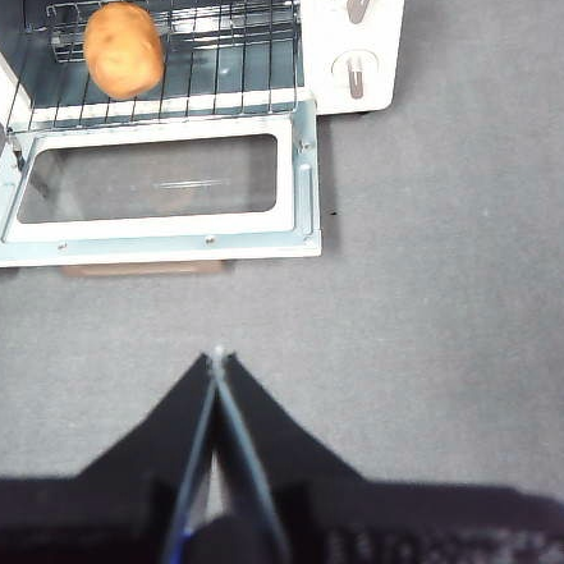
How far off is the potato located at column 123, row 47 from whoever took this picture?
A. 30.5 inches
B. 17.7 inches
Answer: B
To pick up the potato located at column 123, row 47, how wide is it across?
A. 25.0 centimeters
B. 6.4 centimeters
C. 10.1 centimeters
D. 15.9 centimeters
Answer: B
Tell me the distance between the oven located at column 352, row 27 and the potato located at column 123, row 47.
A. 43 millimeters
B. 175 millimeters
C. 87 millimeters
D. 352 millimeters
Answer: B
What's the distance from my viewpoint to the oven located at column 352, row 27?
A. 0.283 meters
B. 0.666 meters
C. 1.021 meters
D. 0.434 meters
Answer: D
